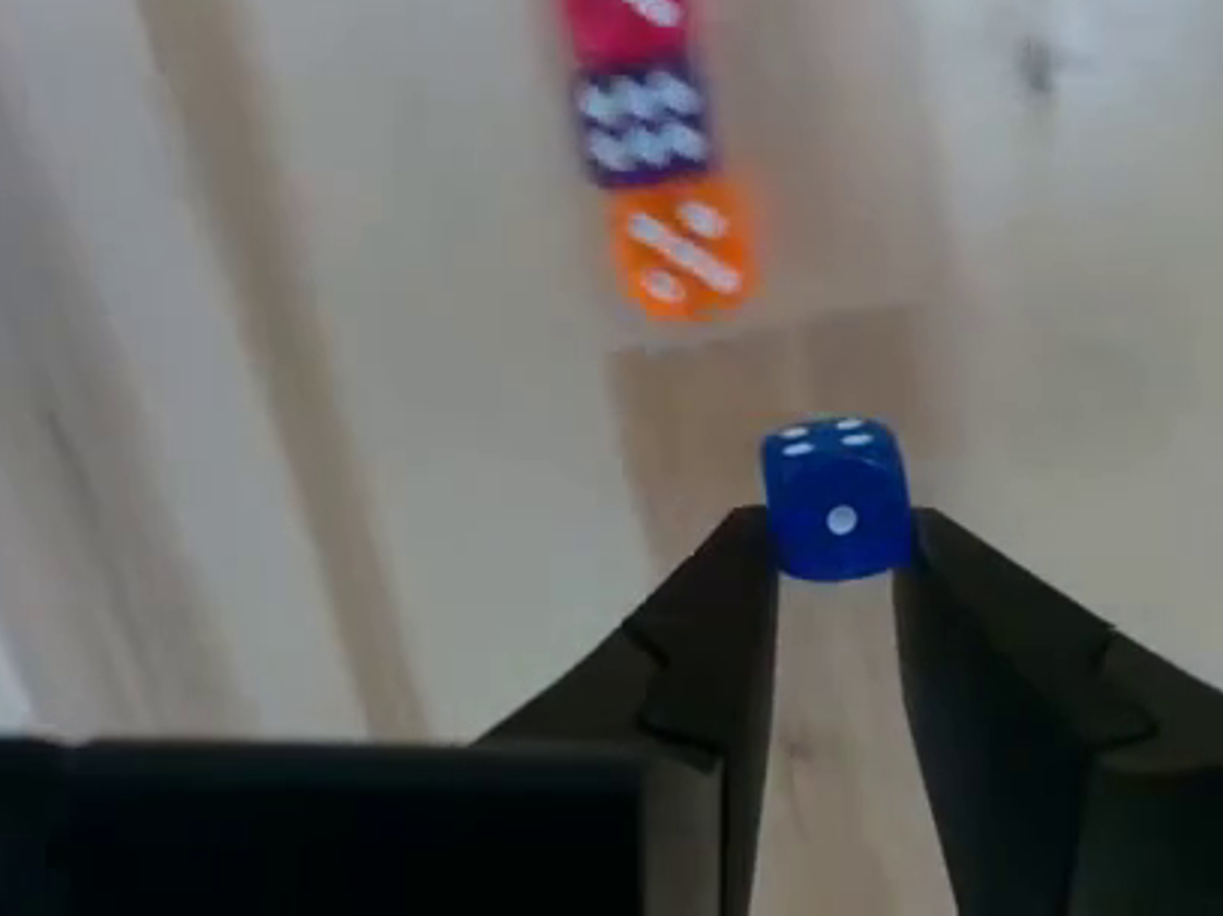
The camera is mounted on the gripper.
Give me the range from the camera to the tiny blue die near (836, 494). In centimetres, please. 9.8
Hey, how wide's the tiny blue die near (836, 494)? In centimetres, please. 1.4
